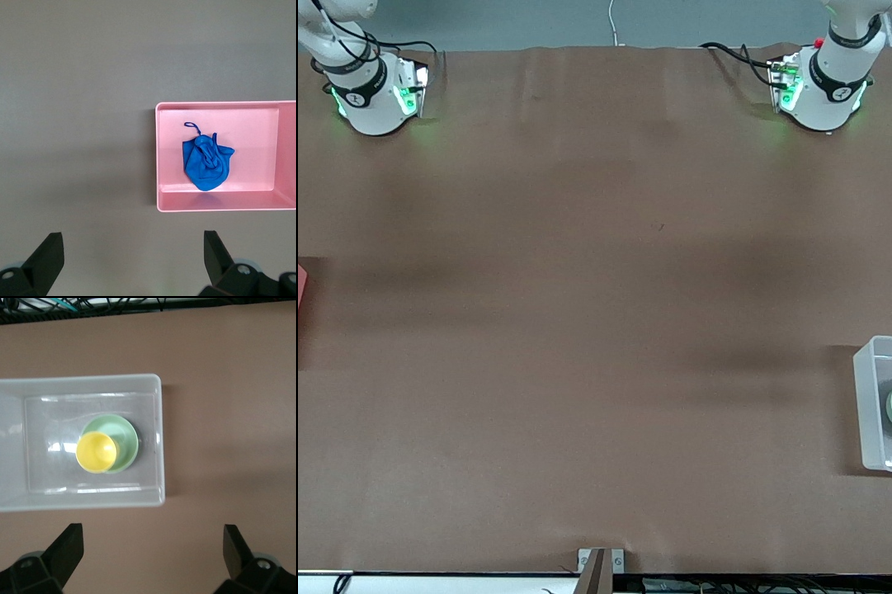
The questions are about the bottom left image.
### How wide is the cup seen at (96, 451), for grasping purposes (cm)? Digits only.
7.5

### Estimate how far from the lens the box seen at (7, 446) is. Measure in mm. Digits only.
482

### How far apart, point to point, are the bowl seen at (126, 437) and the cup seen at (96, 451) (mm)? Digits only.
94

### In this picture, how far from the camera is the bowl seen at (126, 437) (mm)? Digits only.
536

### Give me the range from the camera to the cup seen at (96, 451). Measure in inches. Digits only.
18.1

